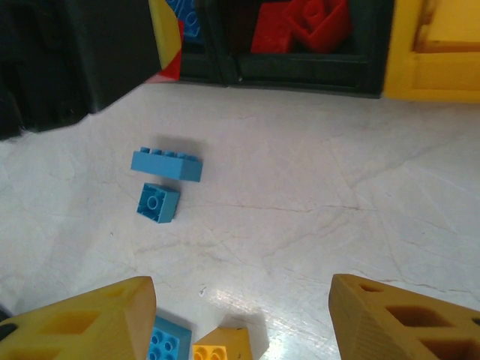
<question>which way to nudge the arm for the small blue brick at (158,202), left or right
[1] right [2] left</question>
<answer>2</answer>
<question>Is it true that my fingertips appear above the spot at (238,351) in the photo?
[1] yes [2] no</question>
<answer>1</answer>
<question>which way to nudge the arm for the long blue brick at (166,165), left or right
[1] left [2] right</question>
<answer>1</answer>
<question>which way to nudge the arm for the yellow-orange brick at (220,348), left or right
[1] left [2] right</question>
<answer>1</answer>
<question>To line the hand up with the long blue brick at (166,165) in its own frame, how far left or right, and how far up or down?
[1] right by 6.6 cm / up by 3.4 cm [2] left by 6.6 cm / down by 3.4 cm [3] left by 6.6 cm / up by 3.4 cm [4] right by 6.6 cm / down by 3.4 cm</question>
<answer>2</answer>
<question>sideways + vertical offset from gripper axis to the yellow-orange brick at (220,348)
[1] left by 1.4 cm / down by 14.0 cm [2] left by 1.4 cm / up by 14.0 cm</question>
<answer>1</answer>
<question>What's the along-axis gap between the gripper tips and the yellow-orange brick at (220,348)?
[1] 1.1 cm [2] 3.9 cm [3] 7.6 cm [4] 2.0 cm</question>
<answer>3</answer>
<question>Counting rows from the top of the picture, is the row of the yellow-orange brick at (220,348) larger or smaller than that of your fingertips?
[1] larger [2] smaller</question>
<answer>1</answer>
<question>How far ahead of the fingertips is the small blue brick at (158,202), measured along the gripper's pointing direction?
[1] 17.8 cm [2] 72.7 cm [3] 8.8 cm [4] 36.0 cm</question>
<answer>1</answer>
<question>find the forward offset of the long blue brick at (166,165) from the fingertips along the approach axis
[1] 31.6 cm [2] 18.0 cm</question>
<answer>2</answer>
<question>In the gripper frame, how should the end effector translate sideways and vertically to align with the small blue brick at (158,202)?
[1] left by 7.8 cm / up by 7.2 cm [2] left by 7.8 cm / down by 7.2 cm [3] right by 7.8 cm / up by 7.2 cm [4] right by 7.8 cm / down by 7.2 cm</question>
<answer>2</answer>
